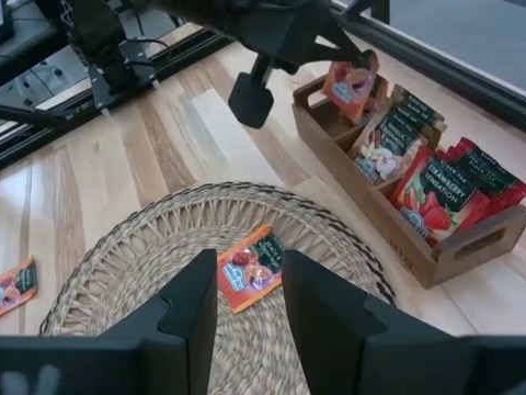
Question: How far left/right must the TCP travel to sit in line with the brown wooden tray at [441, 261]? Use a full sentence.
Answer: Taken left-right from the claw, the brown wooden tray at [441, 261] is located 155 mm right.

Question: How far in front of the tool tip does the brown wooden tray at [441, 261] sit along the gripper's pointing direction, ignoring sideways offset? Use a full sentence.
Answer: To be level with the brown wooden tray at [441, 261], the gripper must still advance 134 mm.

Question: From the hand camera, give the brown wooden tray at [441, 261]'s vertical offset from the gripper centerline. Use a full sentence.
Answer: Aligning the fingers with the brown wooden tray at [441, 261], as seen in the wrist camera, takes a vertical move of 79 mm down.

